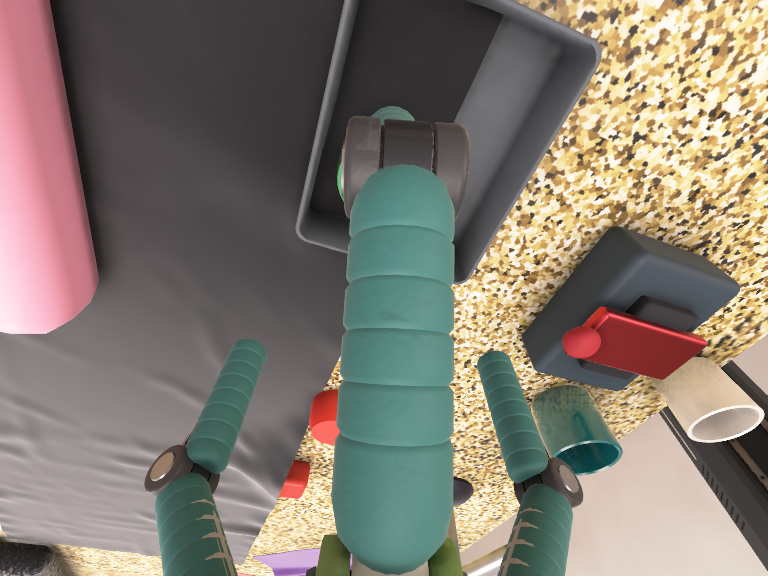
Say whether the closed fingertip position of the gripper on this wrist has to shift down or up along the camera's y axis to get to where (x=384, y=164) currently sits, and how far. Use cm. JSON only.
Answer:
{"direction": "up", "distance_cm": 1.9}

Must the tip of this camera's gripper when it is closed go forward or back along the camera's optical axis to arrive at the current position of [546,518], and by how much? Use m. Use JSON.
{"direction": "back", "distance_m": 0.035}

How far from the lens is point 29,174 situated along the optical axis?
0.682ft

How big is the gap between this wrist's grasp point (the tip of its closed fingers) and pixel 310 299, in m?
0.22

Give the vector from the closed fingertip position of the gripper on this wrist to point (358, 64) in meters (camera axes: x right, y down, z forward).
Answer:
(-0.013, -0.142, 0.088)

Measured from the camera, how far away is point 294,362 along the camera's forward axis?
39.5 cm

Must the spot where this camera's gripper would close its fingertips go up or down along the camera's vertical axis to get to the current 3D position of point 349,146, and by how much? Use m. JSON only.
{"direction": "up", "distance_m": 0.022}

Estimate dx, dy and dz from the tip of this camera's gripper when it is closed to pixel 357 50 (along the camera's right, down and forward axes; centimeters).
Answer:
(-1.4, -14.7, 8.4)

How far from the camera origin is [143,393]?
430 mm

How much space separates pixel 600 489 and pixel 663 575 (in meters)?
0.33

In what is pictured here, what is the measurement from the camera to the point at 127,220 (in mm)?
289

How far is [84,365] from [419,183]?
0.50 metres

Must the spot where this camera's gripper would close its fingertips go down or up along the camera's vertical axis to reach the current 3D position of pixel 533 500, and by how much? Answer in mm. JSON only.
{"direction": "down", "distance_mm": 57}

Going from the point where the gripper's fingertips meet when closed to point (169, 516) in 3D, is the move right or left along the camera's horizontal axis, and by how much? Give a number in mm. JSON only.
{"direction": "left", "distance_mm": 52}

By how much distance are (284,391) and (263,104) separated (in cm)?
31.3

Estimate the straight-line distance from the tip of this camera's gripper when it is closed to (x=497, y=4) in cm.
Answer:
16.0

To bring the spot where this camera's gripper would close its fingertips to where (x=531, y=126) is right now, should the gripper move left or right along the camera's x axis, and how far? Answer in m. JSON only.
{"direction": "right", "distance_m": 0.097}

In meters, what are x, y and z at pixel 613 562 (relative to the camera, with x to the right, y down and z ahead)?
(0.906, 1.083, 1.408)

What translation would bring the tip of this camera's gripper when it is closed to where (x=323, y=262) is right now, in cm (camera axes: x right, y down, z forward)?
(-5.1, -2.6, 18.2)

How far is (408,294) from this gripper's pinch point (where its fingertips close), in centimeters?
9.2
